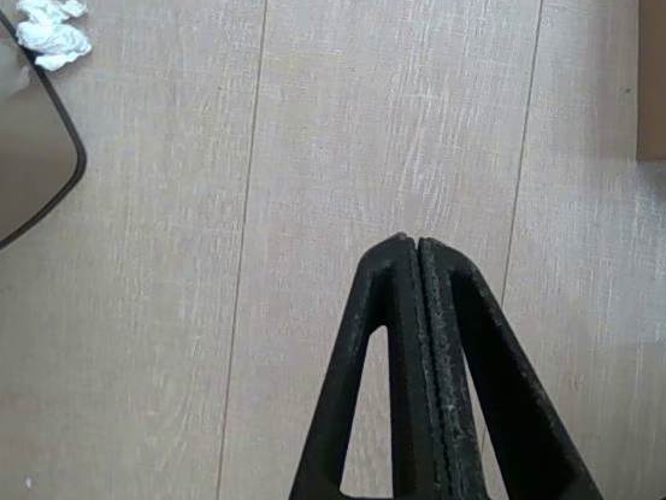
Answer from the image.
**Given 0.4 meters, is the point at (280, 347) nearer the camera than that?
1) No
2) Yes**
1

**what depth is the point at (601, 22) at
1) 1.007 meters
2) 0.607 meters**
2

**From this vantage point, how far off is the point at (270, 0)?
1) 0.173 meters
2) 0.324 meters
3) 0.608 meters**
3

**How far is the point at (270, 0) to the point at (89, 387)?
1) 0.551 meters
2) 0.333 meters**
2

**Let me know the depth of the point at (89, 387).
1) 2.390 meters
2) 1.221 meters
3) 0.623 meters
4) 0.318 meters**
3

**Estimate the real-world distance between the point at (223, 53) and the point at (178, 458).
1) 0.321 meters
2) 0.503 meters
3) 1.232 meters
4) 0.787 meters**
1

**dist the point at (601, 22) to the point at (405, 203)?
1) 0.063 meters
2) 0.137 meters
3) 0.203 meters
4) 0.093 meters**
3

